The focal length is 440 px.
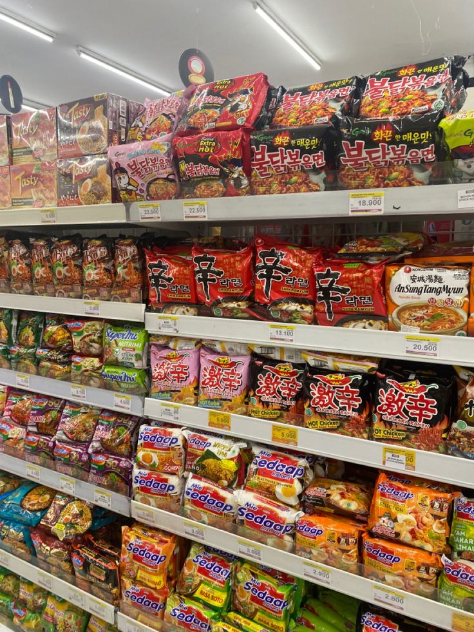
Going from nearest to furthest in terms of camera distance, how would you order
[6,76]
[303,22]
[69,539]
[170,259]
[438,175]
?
[438,175] < [170,259] < [69,539] < [6,76] < [303,22]

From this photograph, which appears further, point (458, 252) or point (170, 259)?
point (170, 259)

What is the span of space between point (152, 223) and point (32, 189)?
69 cm

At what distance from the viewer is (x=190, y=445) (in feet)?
5.32

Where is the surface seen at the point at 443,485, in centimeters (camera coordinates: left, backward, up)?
(-60, -128, -50)

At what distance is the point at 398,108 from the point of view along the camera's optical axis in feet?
3.98

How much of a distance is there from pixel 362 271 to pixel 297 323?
0.26m

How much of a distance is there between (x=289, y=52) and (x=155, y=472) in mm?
4034

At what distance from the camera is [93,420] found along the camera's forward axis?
1.94 metres

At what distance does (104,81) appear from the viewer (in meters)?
5.57

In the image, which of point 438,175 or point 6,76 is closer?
point 438,175

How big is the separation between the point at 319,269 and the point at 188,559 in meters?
1.17

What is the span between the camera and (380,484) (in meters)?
1.31

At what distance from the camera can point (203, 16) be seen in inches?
140

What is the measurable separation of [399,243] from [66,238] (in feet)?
4.60

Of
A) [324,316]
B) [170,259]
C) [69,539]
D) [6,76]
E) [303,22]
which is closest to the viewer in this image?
[324,316]

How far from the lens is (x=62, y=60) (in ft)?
16.7

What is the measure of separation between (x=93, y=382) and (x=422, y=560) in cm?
137

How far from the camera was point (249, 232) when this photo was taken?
1.89 meters

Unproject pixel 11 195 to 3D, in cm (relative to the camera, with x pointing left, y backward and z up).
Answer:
(105, -202, 56)

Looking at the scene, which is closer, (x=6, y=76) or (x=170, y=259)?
(x=170, y=259)

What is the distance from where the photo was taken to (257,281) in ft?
4.75

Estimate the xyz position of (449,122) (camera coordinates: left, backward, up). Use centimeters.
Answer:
(-53, -108, 48)
